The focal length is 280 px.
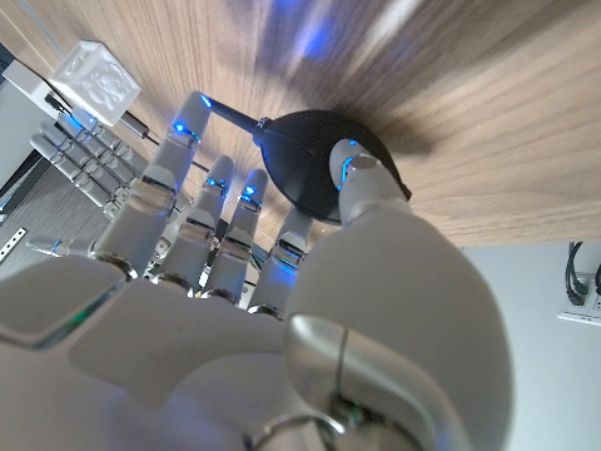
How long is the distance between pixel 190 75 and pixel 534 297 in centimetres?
135.2

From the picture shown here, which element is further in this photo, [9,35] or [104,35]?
[9,35]

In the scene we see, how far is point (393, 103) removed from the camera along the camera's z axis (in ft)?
0.468

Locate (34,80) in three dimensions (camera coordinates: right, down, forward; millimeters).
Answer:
(-607, -305, 574)

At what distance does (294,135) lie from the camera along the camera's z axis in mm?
139

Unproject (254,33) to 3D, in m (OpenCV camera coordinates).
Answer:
(-0.025, -0.094, 0.148)

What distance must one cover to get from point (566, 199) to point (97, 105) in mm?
366

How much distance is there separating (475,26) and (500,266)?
1.425 m

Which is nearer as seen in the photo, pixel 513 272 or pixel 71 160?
pixel 71 160

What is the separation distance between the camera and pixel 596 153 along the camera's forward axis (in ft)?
0.380

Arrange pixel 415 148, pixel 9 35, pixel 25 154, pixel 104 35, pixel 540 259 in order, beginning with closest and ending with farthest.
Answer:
pixel 415 148 → pixel 104 35 → pixel 9 35 → pixel 540 259 → pixel 25 154

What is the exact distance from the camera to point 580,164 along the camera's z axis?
0.123 m

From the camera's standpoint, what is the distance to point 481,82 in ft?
0.371

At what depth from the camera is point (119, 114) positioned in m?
0.288

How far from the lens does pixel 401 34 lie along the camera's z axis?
0.112m

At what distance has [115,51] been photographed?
0.254m

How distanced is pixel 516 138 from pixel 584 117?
0.068 feet

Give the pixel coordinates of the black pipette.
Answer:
(306, 158)
